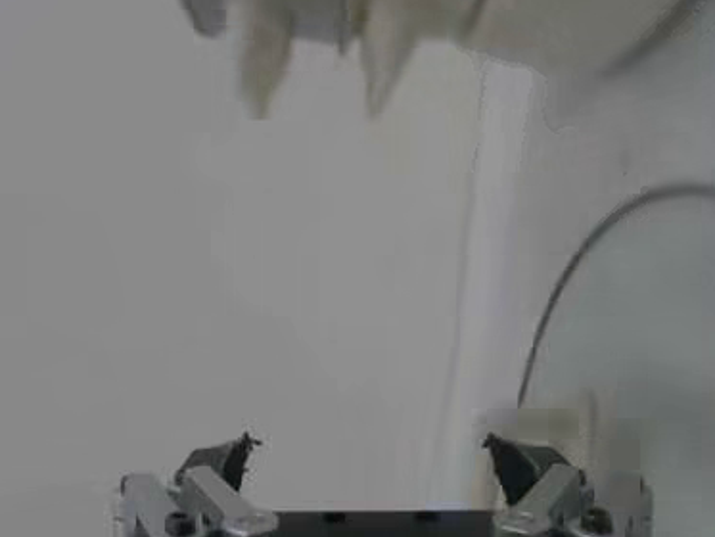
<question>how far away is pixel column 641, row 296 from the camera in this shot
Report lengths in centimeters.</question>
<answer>Maybe 29.3 cm.</answer>
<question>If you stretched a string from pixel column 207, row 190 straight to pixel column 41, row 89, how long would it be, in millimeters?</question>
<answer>About 176 mm.</answer>
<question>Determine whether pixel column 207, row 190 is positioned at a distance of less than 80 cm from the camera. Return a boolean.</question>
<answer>True</answer>
